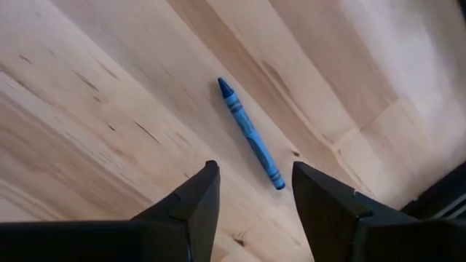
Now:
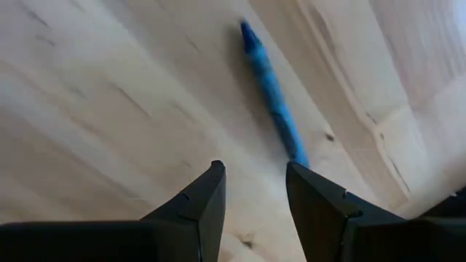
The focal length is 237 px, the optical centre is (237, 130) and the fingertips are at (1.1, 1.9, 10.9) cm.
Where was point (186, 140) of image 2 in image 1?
[185, 158]
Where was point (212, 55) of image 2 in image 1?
[200, 100]
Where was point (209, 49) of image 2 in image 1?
[198, 96]
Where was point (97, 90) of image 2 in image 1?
[126, 127]
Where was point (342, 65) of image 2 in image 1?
[296, 101]
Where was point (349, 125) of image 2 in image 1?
[310, 144]
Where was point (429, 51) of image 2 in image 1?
[362, 87]
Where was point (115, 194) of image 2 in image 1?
[134, 197]
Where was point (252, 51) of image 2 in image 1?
[228, 97]
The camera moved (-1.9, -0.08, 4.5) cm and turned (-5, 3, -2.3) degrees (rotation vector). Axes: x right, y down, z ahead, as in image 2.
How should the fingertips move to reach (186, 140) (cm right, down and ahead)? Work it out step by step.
Match in image 1: (185, 158)
Lens distortion: small, but the point shifts too little to triangulate reliably
Estimated depth ≈ 11.5 cm
Right of the camera = (x - centre x) * depth / focal length = (186 - 237) * 11.5 / 237 = -2.5 cm
Down from the camera = (y - centre y) * depth / focal length = (140 - 130) * 11.5 / 237 = 0.5 cm
Offset = (right, down, depth) - fingertips = (-2.5, 0.5, 11.5) - (1.1, 1.9, 10.9) = (-3.6, -1.4, 0.6) cm
Between the fingers? maybe
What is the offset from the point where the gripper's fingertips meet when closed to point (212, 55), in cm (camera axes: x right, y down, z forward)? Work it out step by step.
Match in image 1: (200, 100)
Lens distortion: small
With the camera's turn undone = (200, 100) rotated by (5, -3, 2.3) degrees = (188, 77)
Shift in x = 188 - 212 = -24 px
Pixels from centre = 188 - 237 = -49 px
Depth = (focal length * move right - pixels from centre * move ahead) / shift = (237 * (-1.9) - (-49) * 4.5) / (-24) = (-450.3 - (-220.5)) / (-24) = -229.8 / (-24) = 9.6 cm
Right of the camera = (x - centre x) * depth / focal length = (212 - 237) * 9.6 / 237 = -1.0 cm
Down from the camera = (y - centre y) * depth / focal length = (55 - 130) * 9.6 / 237 = -3.0 cm
Offset = (right, down, depth) - fingertips = (-1.0, -3.0, 9.6) - (1.1, 1.9, 10.9) = (-2.1, -4.9, -1.3) cm
Between the fingers? no
